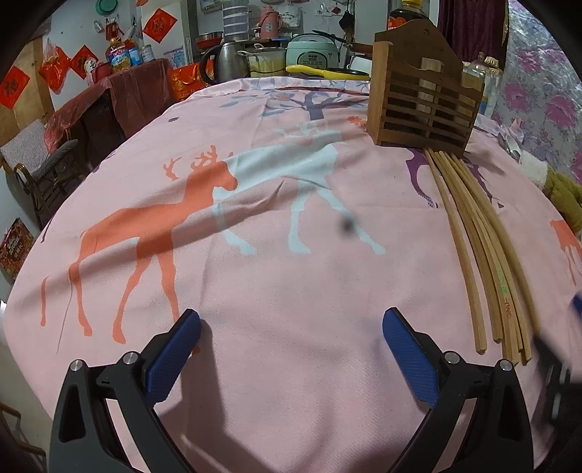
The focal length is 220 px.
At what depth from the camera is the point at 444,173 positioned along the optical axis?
0.20 m

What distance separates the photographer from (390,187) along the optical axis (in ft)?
0.60

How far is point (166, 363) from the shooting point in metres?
0.07

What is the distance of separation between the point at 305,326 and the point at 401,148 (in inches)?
9.21

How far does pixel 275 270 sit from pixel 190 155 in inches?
7.42

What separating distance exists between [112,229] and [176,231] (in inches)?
2.93

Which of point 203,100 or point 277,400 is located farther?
point 203,100

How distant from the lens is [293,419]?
79mm

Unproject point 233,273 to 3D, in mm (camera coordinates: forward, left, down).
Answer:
(130, 35, 15)

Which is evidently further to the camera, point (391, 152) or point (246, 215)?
point (391, 152)

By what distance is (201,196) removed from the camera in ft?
0.57

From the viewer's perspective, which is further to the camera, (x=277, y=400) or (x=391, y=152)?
(x=391, y=152)

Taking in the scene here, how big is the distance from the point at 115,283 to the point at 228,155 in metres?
0.17

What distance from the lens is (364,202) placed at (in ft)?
0.56

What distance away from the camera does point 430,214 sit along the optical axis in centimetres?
16.4

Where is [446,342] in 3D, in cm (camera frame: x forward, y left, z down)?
(9.8, -8.8, 5.4)

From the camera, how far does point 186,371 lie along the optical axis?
92 mm

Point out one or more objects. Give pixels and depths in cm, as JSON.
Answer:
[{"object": "worktop", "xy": [255, 364], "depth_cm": 9.7}, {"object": "slatted wooden holder", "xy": [422, 106], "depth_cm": 19.8}, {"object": "chopsticks", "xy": [477, 247], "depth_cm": 13.7}]
